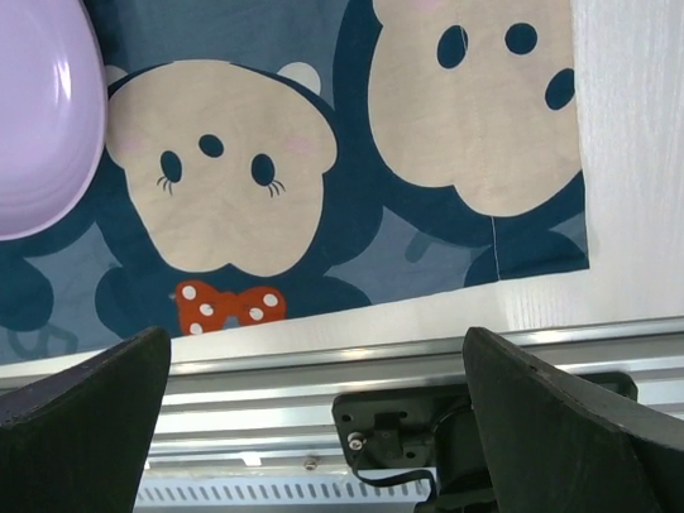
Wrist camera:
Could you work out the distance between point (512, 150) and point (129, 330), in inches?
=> 10.9 inches
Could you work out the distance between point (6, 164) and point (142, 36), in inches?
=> 4.8 inches
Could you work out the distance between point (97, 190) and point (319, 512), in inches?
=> 12.3 inches
